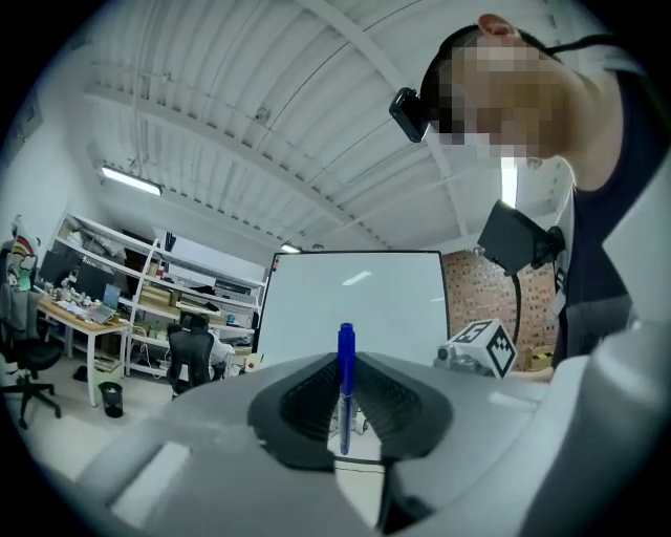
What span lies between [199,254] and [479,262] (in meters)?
6.32

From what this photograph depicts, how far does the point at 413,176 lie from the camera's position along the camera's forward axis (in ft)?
5.17

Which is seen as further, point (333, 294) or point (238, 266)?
point (238, 266)

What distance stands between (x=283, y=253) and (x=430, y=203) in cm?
200.3

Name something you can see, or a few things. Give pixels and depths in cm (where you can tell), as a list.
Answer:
- marker (345,383)
- whiteboard (361,305): 89.3 cm

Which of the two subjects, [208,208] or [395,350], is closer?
[395,350]

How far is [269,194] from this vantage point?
1.99 m

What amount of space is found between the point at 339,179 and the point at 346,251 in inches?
47.38

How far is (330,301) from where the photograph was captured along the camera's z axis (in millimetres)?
935

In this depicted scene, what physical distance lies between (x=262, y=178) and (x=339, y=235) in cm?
149.6

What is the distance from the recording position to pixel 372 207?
213.2cm

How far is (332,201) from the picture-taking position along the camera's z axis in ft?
6.88

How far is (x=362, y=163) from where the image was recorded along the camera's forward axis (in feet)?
4.95

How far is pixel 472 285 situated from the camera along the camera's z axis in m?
1.88

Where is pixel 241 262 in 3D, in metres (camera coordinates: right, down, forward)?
(-2.928, -0.244, 4.264)

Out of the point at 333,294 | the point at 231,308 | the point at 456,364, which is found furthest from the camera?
the point at 231,308

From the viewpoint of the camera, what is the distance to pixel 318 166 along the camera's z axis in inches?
62.26

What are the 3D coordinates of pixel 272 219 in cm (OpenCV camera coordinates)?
(-115.9, -87.7, 250.8)
